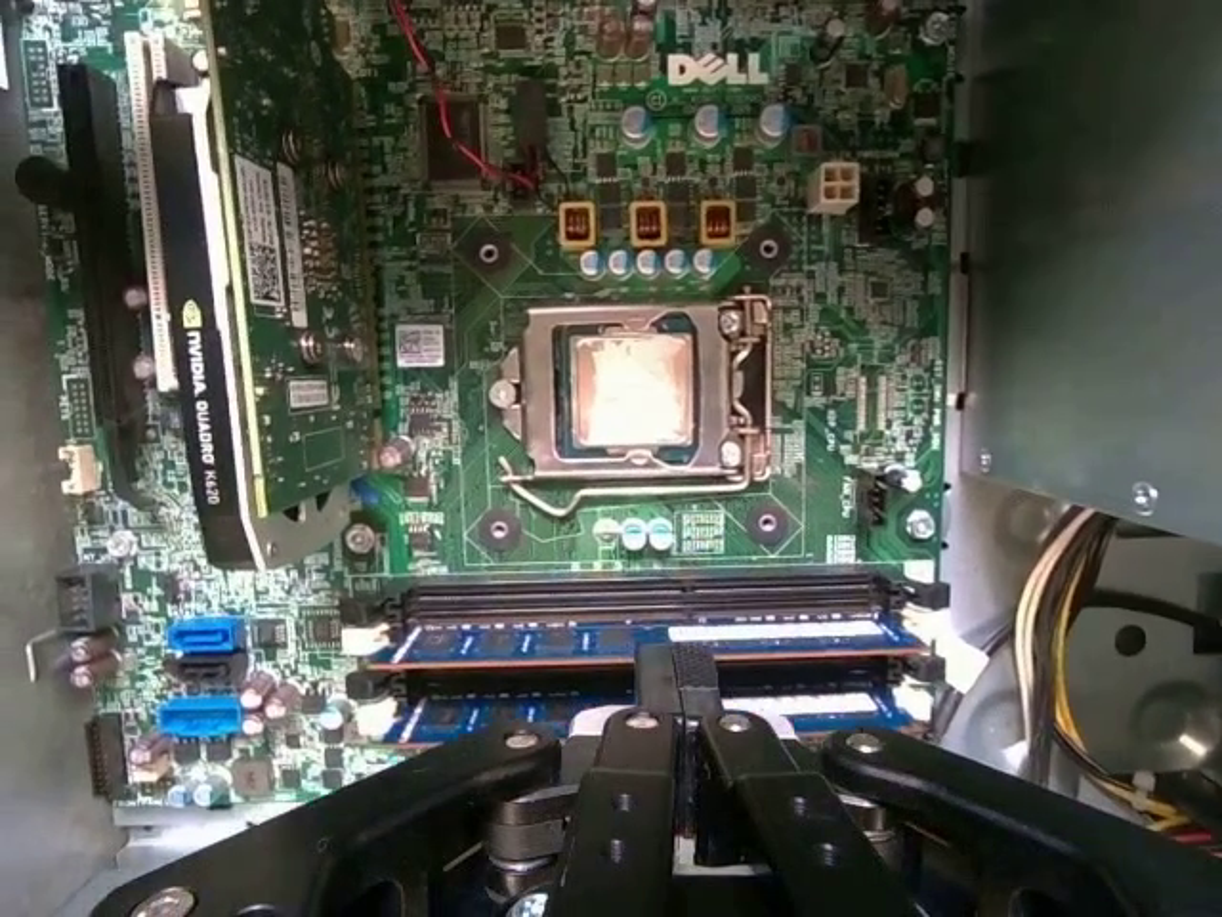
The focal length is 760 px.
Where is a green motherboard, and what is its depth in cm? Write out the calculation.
Position in the image: (587, 281)
Endpoints: (58, 368), (944, 368)
Size in pixels = 944 - 58 = 886 px
Physical size ≈ 24.3 cm
Depth = focal length * physical size / size in pixels = 760 * 24.3 / 886 = 20.8 cm
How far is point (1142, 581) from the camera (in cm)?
22.5
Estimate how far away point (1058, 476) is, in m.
0.173
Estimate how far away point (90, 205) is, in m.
0.192
